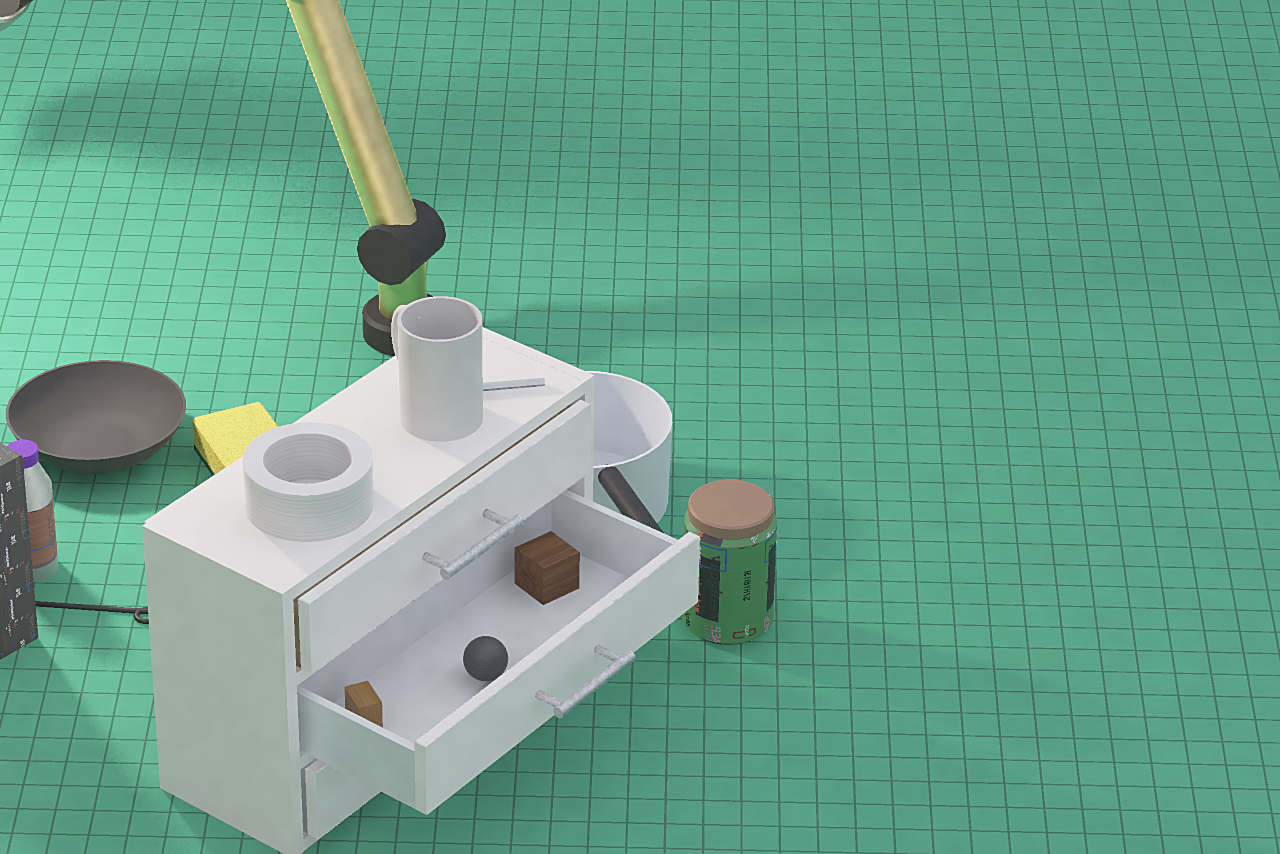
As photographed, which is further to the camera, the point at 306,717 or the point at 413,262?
the point at 413,262

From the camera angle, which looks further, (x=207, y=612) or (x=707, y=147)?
(x=707, y=147)

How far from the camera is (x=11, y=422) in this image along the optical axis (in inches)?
155.67

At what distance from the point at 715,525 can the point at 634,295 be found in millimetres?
631

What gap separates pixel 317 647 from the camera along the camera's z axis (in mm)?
3364

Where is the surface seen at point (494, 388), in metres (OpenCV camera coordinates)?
(-0.130, -0.034, 3.570)

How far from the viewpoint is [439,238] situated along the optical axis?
411.2 centimetres

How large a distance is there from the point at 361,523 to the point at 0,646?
0.479 metres

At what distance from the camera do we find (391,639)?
352.4 cm

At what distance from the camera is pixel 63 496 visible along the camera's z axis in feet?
12.873

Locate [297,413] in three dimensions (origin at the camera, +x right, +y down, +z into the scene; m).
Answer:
(-0.347, -0.014, 4.051)

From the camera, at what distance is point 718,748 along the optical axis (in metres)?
3.610

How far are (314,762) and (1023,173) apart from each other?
137.4 cm

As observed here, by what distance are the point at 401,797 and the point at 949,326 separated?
3.507ft

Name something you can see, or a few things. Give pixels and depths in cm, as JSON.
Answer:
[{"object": "block", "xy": [547, 568], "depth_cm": 358.6}, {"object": "bowl", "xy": [97, 414], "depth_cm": 403.1}]

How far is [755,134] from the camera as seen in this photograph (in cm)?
453.6

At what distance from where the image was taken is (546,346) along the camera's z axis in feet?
13.653
